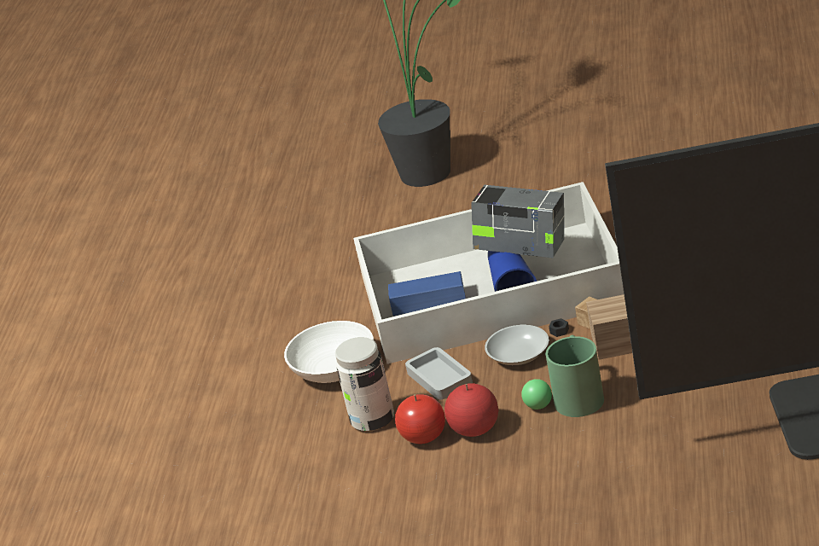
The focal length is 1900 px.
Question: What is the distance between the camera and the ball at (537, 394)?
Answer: about 2.67 m

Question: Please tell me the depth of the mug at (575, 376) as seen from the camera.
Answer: about 2.62 m

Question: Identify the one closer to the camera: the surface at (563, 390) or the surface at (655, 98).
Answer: the surface at (563, 390)

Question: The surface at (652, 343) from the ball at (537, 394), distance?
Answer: about 0.25 m

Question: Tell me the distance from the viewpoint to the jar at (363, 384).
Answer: about 2.67 m

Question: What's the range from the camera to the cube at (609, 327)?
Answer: about 2.74 m

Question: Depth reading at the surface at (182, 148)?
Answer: about 3.58 m

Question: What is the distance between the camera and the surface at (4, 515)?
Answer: about 2.71 m

